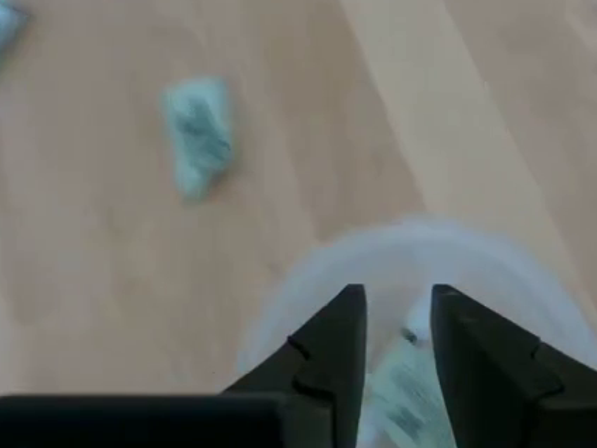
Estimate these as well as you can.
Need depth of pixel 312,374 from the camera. 6.4cm.
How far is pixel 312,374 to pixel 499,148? 16.5cm.
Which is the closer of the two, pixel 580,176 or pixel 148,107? Pixel 580,176.
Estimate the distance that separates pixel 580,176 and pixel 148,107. 20.4cm.
